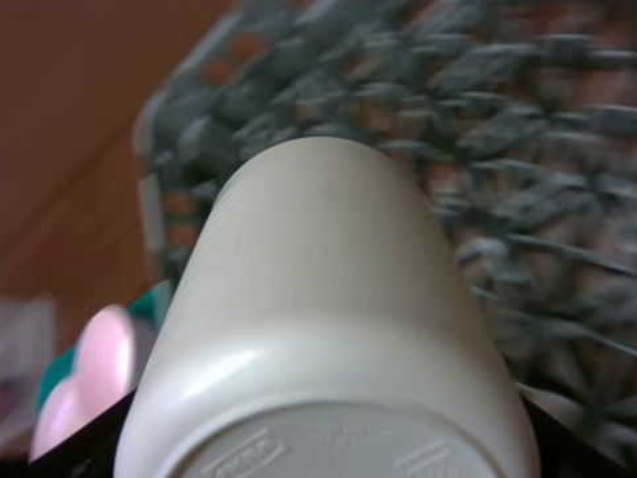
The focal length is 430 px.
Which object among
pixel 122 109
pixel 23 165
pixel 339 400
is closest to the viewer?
pixel 339 400

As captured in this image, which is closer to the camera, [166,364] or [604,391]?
[166,364]

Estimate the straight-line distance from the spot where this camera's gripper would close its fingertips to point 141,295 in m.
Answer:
0.509

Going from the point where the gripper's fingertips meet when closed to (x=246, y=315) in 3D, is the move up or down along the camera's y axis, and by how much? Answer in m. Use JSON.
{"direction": "up", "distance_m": 0.023}

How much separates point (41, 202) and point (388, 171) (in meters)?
0.863

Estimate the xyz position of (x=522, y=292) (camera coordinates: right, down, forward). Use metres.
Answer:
(0.122, 0.032, 0.256)

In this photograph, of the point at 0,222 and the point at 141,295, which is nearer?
the point at 141,295

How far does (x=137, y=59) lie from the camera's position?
53.4cm

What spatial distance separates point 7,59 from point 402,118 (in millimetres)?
484

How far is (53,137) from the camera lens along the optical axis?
25.12 inches

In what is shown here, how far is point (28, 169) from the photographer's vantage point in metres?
0.696

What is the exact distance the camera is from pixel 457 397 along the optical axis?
0.201 ft

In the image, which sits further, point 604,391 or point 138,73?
point 138,73

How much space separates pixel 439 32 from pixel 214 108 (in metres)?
0.196

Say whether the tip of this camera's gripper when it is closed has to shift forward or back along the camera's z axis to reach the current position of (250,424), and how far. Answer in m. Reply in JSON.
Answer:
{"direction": "back", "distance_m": 0.035}

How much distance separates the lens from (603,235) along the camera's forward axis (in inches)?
9.23

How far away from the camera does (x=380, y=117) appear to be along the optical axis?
35.2cm

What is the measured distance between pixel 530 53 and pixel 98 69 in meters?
0.498

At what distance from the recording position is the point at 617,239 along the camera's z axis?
0.229 meters

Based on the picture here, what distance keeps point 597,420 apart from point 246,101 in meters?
0.335

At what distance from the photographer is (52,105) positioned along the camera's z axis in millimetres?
582

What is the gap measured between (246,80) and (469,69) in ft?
0.582

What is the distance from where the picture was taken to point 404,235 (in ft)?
0.271

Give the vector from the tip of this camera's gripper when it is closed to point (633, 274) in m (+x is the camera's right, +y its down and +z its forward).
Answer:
(0.165, -0.016, 0.127)

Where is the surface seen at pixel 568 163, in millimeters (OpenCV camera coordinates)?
(150, -45, 254)

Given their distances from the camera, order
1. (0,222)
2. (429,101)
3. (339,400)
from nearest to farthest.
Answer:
(339,400)
(429,101)
(0,222)

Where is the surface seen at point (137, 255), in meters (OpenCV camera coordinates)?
(-0.243, 0.022, 0.581)
